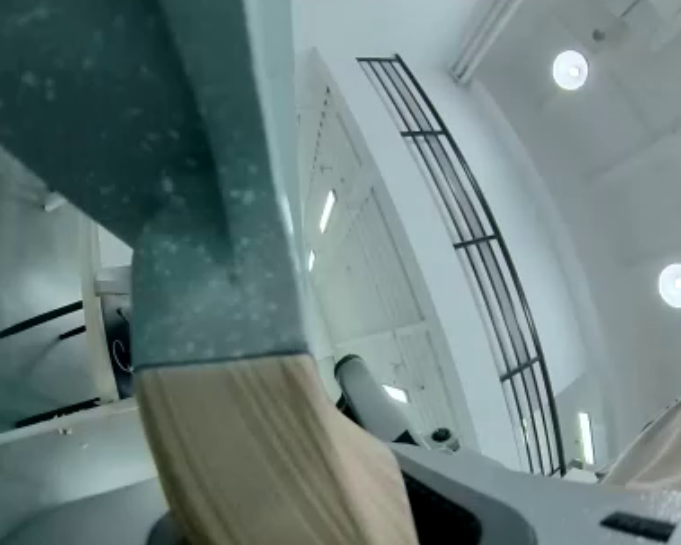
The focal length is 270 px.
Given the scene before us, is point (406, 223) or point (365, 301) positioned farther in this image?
point (365, 301)

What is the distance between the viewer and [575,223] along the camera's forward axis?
10.104ft

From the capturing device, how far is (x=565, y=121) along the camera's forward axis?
2958mm

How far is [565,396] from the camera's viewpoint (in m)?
2.626

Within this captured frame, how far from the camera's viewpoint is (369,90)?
3.236m

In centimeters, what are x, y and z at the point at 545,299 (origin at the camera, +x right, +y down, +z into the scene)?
(260.9, 26.7, 295.9)

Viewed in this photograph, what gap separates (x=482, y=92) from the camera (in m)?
3.874

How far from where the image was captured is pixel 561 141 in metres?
3.074

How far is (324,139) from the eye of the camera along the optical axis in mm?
4533

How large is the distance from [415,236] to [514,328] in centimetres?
154.7

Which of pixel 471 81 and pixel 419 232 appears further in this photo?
pixel 471 81

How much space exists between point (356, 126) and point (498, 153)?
2.152 meters

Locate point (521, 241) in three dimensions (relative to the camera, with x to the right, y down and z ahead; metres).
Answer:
(2.329, -0.457, 3.146)

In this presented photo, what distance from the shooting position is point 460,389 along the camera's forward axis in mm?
2274

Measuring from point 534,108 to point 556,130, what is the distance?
0.500 metres

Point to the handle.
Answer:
(283, 488)

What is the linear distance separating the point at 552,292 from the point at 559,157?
1.933m
